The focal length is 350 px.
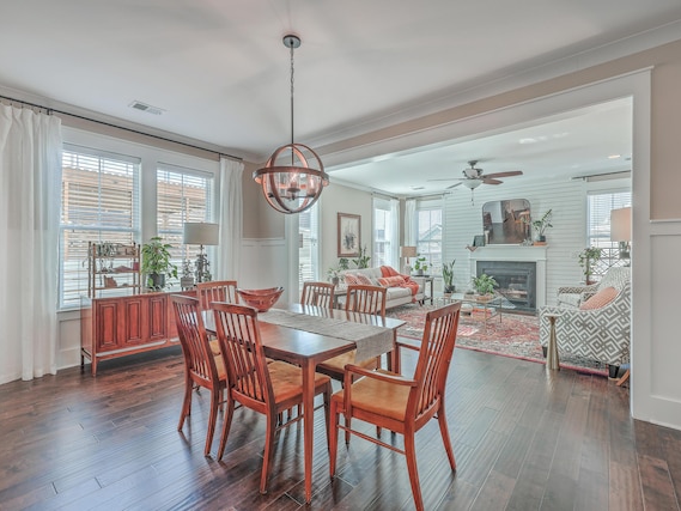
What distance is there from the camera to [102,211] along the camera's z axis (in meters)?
4.18

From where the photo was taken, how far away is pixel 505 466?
210 centimetres

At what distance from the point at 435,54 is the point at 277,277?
3954 mm

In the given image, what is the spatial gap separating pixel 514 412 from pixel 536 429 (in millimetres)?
259

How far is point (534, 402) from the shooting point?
9.69 feet

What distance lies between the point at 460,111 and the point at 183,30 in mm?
2556

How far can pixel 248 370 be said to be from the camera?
2.03 metres

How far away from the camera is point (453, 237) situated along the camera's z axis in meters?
8.53

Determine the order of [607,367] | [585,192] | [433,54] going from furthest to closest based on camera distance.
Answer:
[585,192] → [607,367] → [433,54]

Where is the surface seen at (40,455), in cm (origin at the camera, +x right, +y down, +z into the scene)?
(-192, 128, 223)

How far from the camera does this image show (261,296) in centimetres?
293

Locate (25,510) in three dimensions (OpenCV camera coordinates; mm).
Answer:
(-1590, 1288, 1757)

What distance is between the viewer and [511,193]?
7604 millimetres

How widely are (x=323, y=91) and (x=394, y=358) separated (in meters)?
2.59

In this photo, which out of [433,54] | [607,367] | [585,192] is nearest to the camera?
[433,54]

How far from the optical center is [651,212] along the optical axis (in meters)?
2.58

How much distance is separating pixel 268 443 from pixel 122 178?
3921 millimetres

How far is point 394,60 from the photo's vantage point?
2.87 m

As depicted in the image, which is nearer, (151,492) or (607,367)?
(151,492)

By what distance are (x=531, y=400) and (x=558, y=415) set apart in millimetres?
288

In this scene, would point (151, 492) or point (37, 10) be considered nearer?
point (151, 492)

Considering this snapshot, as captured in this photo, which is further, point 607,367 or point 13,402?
point 607,367

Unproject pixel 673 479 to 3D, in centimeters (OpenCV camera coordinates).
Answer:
(190, 128, 197)
